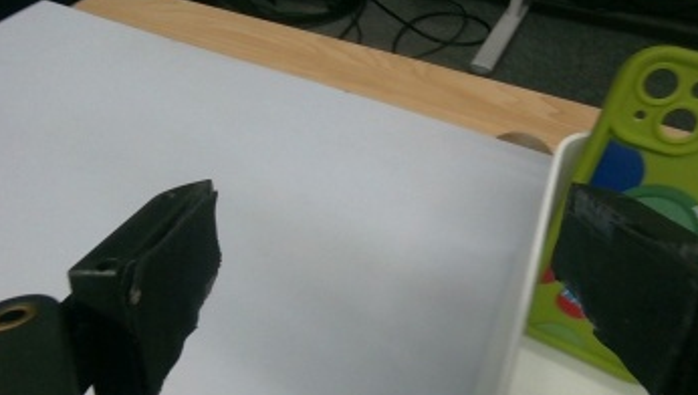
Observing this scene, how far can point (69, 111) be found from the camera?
1.209 feet

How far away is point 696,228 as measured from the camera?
0.629ft

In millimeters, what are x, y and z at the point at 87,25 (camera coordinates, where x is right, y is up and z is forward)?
(-280, 185, 456)

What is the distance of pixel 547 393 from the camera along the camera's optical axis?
223 millimetres

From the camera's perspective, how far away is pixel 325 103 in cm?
36.9

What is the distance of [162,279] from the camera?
2.80 inches

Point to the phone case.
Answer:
[682,134]

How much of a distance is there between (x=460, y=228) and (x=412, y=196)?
4.0 centimetres

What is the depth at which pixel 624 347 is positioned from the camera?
0.252 feet

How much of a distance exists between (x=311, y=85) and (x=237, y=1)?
1.212 metres

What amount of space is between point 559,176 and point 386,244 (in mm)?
116

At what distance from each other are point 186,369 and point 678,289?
231 millimetres

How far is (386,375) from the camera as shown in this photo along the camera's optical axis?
0.232 m

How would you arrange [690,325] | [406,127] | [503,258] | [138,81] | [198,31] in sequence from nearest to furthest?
[690,325]
[503,258]
[406,127]
[138,81]
[198,31]

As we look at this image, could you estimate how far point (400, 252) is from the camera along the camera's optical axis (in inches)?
10.92

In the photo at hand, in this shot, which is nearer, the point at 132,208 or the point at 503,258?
the point at 503,258

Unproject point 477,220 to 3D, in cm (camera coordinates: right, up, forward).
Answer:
(8.4, -1.5, 29.1)

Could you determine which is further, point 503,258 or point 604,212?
point 503,258
